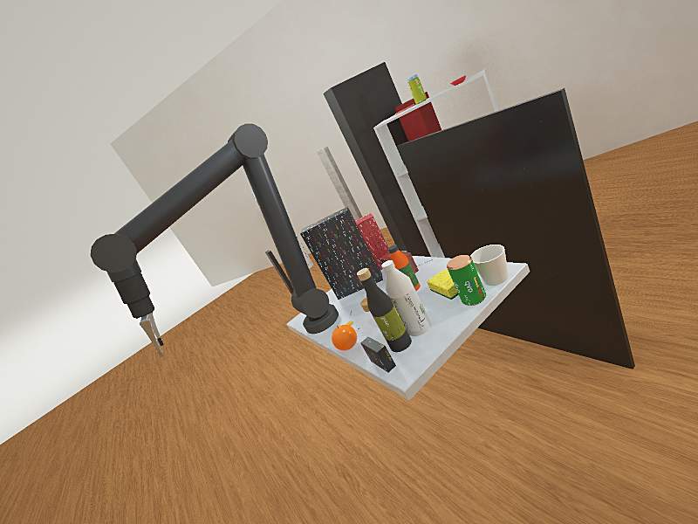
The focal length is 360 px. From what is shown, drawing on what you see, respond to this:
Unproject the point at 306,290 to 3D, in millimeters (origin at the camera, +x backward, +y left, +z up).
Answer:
(-1175, 139, -93)

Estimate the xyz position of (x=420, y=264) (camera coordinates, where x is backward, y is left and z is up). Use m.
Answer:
(-1.284, -0.258, -0.008)

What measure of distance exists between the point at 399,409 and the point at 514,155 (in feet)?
4.03

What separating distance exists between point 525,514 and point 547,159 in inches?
43.95

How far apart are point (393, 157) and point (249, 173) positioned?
3.978 feet

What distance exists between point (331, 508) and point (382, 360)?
974 mm

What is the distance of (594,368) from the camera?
1429 millimetres

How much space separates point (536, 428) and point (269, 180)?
1.30 meters

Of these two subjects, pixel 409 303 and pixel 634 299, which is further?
pixel 634 299

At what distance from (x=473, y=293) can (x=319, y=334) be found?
52.2 cm

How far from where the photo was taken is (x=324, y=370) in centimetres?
230.2

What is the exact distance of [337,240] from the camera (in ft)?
4.16

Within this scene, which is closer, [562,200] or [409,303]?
[409,303]

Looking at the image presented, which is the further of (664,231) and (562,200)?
(664,231)

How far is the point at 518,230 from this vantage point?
138.4 cm

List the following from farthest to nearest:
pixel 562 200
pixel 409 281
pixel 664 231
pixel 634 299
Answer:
pixel 664 231
pixel 634 299
pixel 562 200
pixel 409 281

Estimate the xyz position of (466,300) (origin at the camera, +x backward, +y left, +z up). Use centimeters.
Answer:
(-93.3, -30.6, -10.1)

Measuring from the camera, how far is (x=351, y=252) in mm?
1283

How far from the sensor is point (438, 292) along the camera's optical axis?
1052mm

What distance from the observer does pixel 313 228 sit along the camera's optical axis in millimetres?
1251

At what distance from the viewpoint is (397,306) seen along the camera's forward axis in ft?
2.99

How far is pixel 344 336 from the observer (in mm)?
994

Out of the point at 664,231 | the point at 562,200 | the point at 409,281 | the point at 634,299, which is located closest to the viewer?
the point at 409,281
